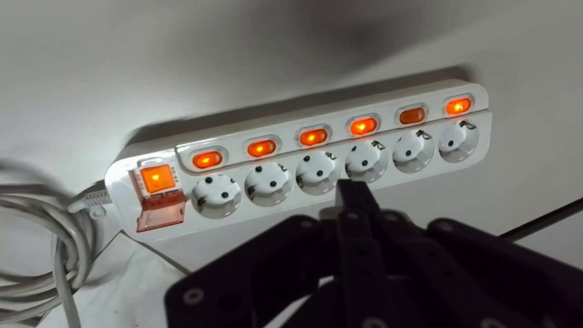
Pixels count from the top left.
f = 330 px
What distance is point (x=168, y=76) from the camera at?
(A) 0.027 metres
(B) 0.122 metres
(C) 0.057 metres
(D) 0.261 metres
D
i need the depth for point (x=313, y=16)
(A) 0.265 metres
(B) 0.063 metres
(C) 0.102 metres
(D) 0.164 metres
A
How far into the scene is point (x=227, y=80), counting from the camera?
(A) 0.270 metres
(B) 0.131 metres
A
